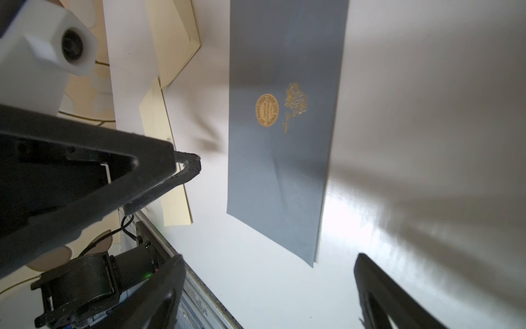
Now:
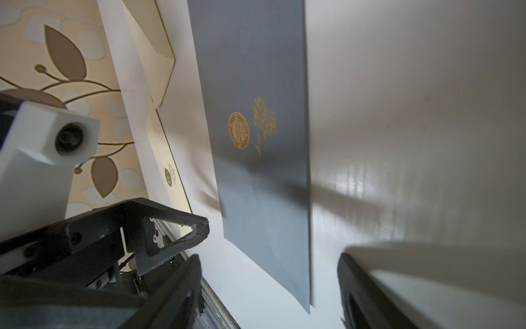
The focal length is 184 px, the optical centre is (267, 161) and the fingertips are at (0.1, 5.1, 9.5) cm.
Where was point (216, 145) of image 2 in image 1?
[237, 121]
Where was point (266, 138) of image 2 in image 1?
[295, 116]
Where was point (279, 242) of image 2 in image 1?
[289, 207]
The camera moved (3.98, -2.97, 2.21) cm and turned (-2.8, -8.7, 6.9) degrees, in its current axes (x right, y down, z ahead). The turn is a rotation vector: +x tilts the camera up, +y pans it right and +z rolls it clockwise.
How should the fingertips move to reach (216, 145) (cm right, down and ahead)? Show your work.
Match in image 1: (237, 121)
Lens distortion: small
Without the rotation = (237, 121) rotated by (2.8, 8.7, -6.9) degrees = (260, 114)
Shift in x = 260 - 216 = 44 px
Pixels from centre = 260 - 267 = -7 px
Depth = (focal length × move right - pixels from centre × move ahead) / shift = (184 × 3.98 - (-7) × 2.21) / 44 = (732.32 - (-15.47)) / 44 = 747.79 / 44 = 17.0 cm
Right of the camera = (x - centre x) × depth / focal length = (216 - 267) × 17.0 / 184 = -4.7 cm
Down from the camera = (y - centre y) × depth / focal length = (145 - 161) × 17.0 / 184 = -1.5 cm
From the fingertips = (right, down, depth) - fingertips = (-4.7, -1.5, 17.0) - (0.1, 5.1, 9.5) = (-4.8, -6.6, 7.5) cm
Would closing now pinch that exact spot? no
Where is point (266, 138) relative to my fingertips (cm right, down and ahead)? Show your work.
Match in image 1: (295, 116)
Lens distortion: small
Without the rotation = (295, 116) rotated by (2.8, 8.7, -6.9) degrees = (318, 100)
Shift in x = 318 - 266 = 52 px
Pixels from centre = 318 - 267 = 51 px
Depth = (focal length × move right - pixels from centre × move ahead) / shift = (184 × 3.98 - 51 × 2.21) / 52 = (732.32 - 112.71) / 52 = 619.61 / 52 = 11.9 cm
Right of the camera = (x - centre x) × depth / focal length = (266 - 267) × 11.9 / 184 = -0.1 cm
Down from the camera = (y - centre y) × depth / focal length = (138 - 161) × 11.9 / 184 = -1.5 cm
From the fingertips = (right, down, depth) - fingertips = (-0.1, -1.5, 11.9) - (0.1, 5.1, 9.5) = (-0.2, -6.6, 2.4) cm
Would closing now pinch that exact spot? no
